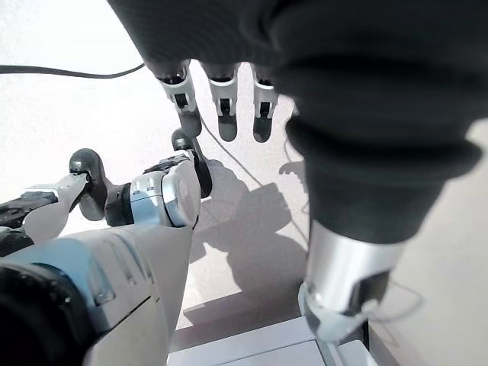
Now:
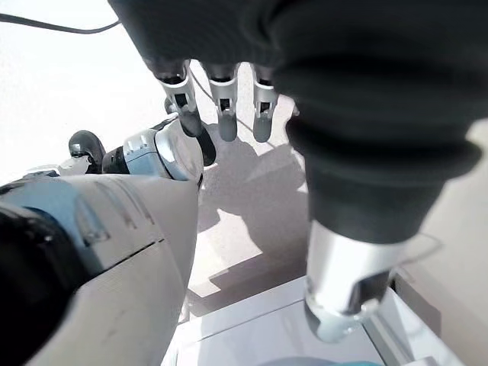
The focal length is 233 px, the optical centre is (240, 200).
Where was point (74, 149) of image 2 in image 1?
[74, 166]
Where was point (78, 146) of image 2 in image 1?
[79, 163]
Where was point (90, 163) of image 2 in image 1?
[87, 181]
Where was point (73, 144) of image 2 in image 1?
[74, 161]
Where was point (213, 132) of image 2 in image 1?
[212, 167]
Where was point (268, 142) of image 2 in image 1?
[262, 184]
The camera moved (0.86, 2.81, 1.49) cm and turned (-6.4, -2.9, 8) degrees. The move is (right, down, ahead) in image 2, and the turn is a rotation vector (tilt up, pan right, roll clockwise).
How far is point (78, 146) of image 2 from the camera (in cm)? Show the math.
Same point in image 1: (79, 163)
Lens distortion: small
With the camera's turn undone = (79, 163) rotated by (6.4, 2.9, -8) degrees = (88, 159)
Shift in y = 159 - 146 = 13 px
Pixels from centre = 159 - 200 = -41 px
Depth = (focal length × move down - pixels from centre × move ahead) / shift = (233 × 2.81 - (-41) × 1.49) / 13 = (654.73 - (-61.09)) / 13 = 715.82 / 13 = 55.1 cm
